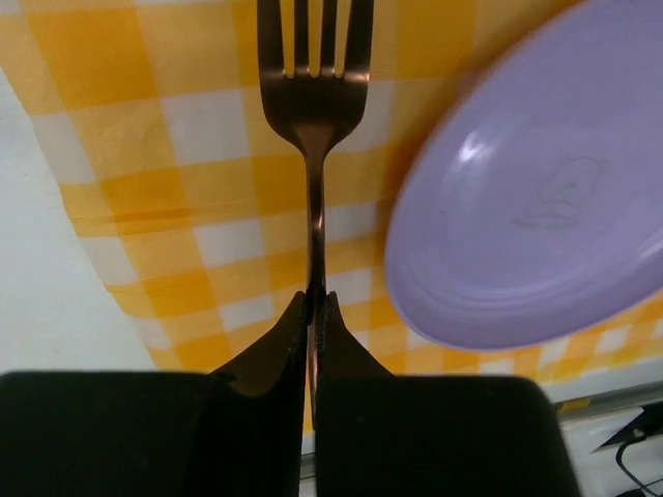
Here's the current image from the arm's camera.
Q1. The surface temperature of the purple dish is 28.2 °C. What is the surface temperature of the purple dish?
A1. The purple dish has a surface temperature of 28.2 °C.

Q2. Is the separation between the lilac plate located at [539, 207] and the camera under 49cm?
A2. yes

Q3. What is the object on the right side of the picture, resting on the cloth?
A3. A lilac plate.

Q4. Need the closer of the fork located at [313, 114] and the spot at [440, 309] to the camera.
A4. the fork located at [313, 114]

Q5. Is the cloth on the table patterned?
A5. Yes, it is.

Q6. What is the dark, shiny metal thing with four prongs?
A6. It is a fork.

